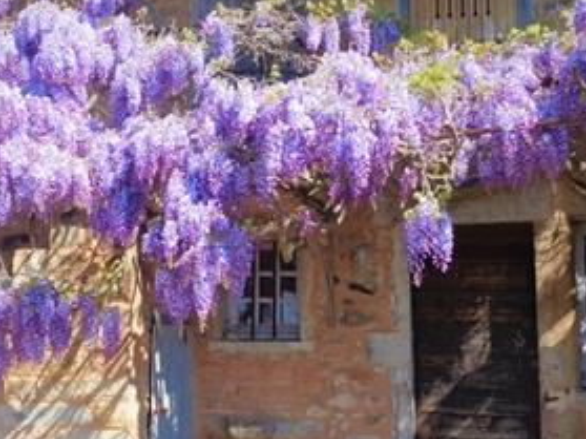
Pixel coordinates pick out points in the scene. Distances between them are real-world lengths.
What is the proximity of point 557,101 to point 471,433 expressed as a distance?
7.34 feet

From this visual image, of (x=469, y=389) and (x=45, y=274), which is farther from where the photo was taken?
(x=469, y=389)

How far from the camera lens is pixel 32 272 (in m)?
4.79

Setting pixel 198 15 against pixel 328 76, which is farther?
pixel 198 15

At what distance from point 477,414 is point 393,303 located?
890 mm

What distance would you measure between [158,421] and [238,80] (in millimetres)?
1942

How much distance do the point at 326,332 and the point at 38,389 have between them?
1792 mm

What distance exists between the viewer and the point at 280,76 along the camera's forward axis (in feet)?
18.1

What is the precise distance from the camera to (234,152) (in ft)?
14.8

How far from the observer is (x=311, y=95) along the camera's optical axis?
14.8 ft

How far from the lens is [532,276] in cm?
583

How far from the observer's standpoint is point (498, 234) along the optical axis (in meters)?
5.80

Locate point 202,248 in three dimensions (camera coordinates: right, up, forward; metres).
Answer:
(-0.42, -0.14, 4.31)

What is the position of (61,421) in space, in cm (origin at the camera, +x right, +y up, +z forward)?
(-120, -105, 473)

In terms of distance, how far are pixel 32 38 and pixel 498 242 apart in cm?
306

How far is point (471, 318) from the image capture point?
5.88 meters

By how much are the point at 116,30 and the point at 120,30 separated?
25mm

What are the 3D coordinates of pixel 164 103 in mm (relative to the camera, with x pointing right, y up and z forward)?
(-692, 623, 4955)

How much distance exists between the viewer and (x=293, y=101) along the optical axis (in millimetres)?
4461

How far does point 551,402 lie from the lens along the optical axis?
212 inches

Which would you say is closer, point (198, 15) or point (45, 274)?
point (45, 274)
